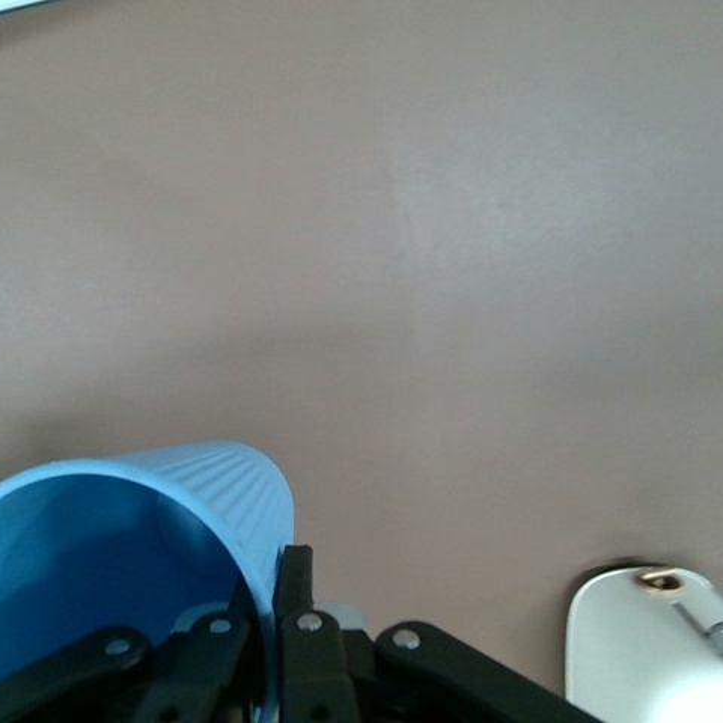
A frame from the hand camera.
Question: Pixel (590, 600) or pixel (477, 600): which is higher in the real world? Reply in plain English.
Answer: Of pixel (590, 600) and pixel (477, 600), pixel (590, 600) is higher.

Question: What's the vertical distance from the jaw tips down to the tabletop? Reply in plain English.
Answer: The fingertips are 15.7 inches off the tabletop.

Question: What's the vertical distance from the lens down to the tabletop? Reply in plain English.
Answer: The lens's height over the tabletop is 21.6 inches.

